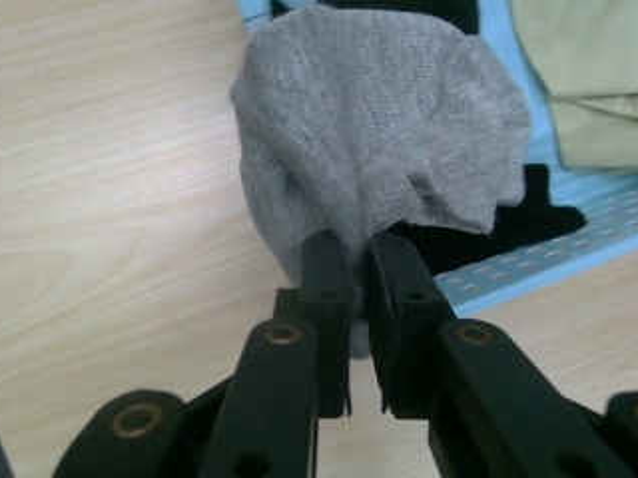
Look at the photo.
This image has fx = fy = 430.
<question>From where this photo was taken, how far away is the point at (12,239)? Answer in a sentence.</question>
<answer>The point at (12,239) sits about 9.4 inches away.</answer>
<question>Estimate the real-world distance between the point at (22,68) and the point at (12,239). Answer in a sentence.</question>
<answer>I get 3.7 inches.</answer>
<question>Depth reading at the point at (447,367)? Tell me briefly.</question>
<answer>About 2.7 inches.</answer>
